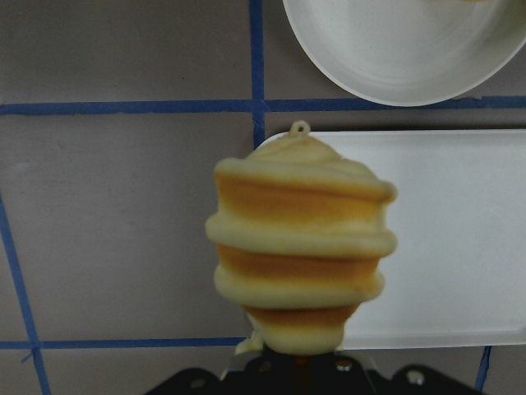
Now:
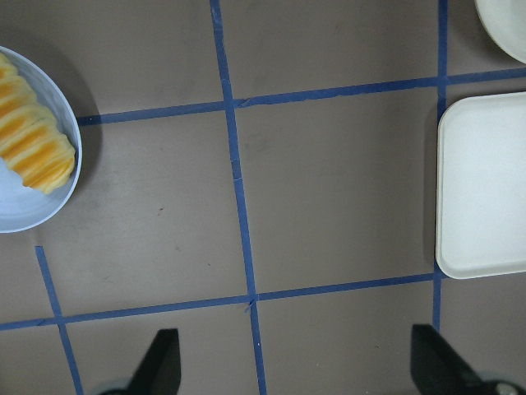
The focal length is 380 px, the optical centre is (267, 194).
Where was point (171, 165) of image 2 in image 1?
out of view
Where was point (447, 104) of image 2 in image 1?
[266, 136]
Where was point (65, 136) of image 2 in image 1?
out of view
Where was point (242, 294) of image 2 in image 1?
[23, 339]
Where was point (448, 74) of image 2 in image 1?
[266, 98]
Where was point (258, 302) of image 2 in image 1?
[42, 350]
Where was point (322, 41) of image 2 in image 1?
[92, 39]
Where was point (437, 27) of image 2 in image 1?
[249, 33]
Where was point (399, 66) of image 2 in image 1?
[200, 81]
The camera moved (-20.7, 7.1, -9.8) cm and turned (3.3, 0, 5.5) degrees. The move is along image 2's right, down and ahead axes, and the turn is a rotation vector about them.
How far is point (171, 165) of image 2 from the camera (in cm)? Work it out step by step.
Match in image 1: out of view, so can't triangulate
Depth ≈ 43.3 cm
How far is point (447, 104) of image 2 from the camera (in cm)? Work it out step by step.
Match in image 1: (266, 136)
Lens distortion: small
With the camera's turn undone = (266, 136) rotated by (-3.3, 0, -5.5) degrees = (262, 159)
Shift in x = 262 - 447 = -185 px
Pixels from centre = 262 - 267 = -5 px
Depth = (focal length × move right - pixels from centre × move ahead) / shift = (380 × (-20.7) - (-5) × (-9.8)) / (-185) = (-7866 - 49) / (-185) = -7915 / (-185) = 42.8 cm
